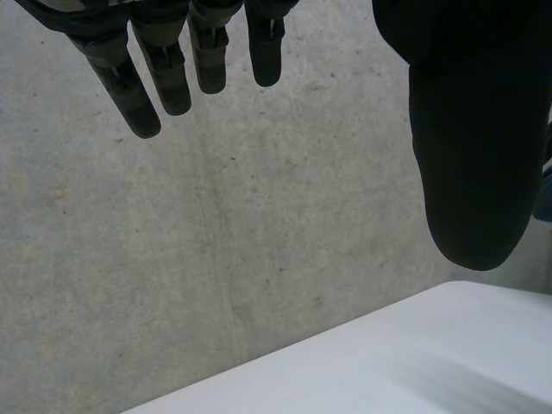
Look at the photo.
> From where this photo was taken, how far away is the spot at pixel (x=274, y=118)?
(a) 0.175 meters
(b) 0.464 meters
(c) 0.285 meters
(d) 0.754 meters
d
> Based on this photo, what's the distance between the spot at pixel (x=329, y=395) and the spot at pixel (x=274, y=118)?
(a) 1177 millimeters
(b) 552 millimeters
b
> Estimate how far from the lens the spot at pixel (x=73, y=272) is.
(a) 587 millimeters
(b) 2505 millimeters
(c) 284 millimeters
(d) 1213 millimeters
a
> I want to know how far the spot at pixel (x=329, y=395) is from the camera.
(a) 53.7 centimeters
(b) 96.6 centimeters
a
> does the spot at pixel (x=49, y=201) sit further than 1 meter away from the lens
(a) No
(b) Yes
a
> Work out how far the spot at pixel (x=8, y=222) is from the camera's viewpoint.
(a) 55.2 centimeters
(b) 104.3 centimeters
a
